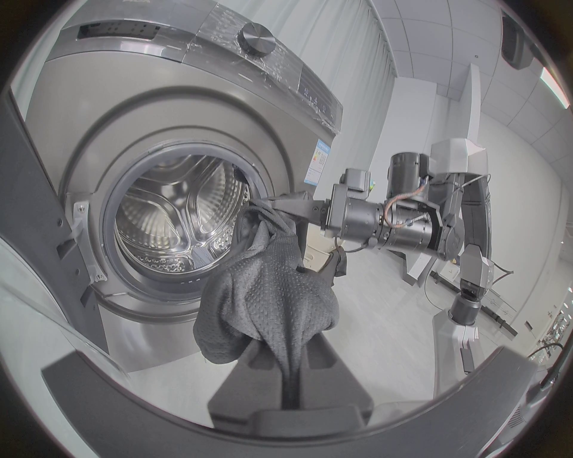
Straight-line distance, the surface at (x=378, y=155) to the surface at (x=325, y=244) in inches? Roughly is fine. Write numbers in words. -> Eighty inches.
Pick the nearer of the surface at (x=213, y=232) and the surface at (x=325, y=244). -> The surface at (x=213, y=232).
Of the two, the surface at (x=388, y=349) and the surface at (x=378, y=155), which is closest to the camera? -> The surface at (x=388, y=349).
